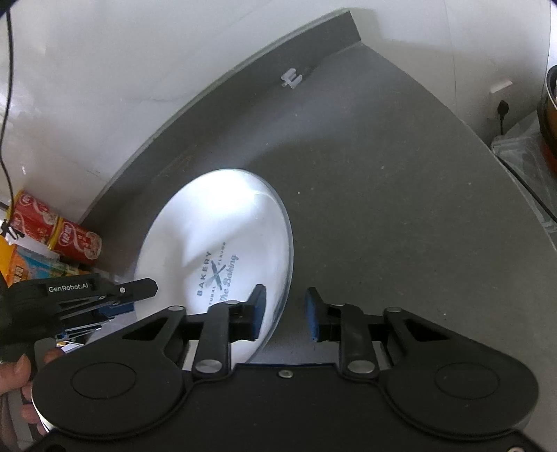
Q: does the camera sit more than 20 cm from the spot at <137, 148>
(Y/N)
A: Y
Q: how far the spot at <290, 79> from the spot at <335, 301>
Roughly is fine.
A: 25 cm
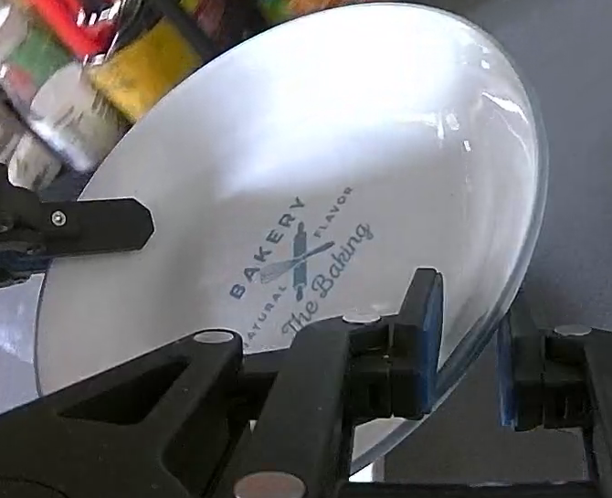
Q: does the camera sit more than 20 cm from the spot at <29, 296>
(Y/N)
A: Y
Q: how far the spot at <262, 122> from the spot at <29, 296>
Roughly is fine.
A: 36 cm
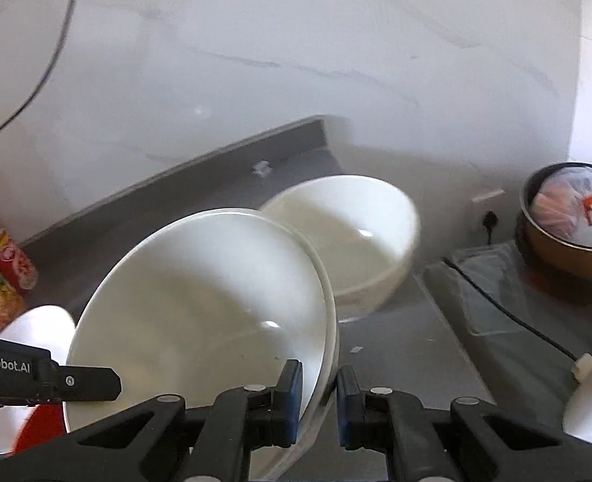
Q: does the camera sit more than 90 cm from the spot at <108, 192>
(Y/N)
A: N
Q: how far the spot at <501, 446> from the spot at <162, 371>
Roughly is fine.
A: 19 cm
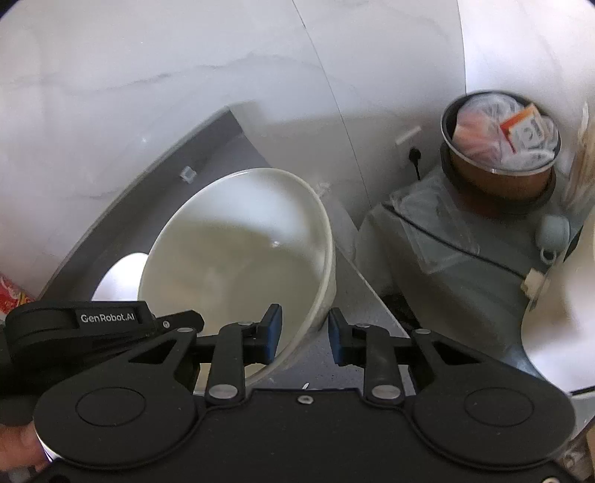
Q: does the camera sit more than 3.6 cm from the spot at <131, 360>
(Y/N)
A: Y
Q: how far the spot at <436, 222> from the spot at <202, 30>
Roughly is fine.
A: 51 cm
